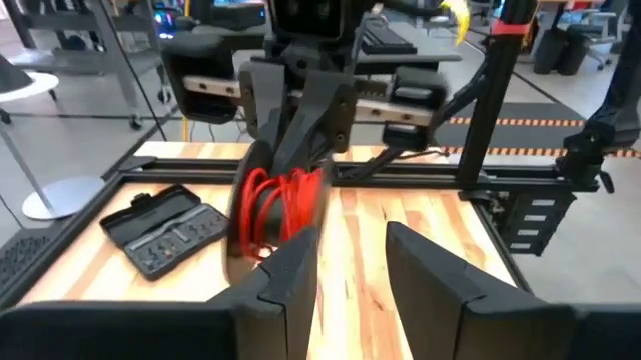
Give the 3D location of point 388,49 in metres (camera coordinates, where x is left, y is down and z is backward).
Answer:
(-0.201, -0.416, -1.005)

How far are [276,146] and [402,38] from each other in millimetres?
1031

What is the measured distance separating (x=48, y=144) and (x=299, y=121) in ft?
10.067

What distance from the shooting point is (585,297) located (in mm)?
1466

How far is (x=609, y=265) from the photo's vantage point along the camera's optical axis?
162.4cm

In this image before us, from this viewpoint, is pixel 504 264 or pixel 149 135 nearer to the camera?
pixel 504 264

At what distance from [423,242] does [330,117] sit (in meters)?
0.116

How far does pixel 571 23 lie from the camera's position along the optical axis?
3.929m

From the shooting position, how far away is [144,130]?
2659mm

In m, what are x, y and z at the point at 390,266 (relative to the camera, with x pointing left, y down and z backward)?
(-0.020, 0.025, -0.098)

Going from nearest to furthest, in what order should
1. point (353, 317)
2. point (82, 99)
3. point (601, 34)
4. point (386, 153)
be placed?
point (353, 317) < point (386, 153) < point (82, 99) < point (601, 34)

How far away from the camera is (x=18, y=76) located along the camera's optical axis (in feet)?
4.983

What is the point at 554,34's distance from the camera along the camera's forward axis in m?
3.777

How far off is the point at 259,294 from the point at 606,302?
6.419ft

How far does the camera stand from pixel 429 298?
0.073 metres

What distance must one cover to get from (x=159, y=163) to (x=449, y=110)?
640 millimetres

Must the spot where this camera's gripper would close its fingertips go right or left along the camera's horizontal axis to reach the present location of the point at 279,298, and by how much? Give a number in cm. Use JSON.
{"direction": "left", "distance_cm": 1.8}

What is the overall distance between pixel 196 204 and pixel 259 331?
2.123 ft

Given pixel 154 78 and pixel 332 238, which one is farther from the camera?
pixel 154 78

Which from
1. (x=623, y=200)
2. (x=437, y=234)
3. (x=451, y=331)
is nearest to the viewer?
(x=451, y=331)

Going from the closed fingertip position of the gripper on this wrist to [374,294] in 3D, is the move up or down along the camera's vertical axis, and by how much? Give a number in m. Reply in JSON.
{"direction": "down", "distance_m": 0.150}

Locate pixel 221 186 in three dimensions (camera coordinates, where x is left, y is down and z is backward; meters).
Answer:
(0.223, 0.007, -0.712)

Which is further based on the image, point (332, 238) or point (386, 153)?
point (386, 153)

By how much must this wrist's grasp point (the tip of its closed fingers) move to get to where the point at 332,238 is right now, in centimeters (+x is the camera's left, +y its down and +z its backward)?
(-0.6, 8.1, -47.7)

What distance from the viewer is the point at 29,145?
241.0cm

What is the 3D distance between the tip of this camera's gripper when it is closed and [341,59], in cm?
13.7

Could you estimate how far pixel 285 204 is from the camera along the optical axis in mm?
143
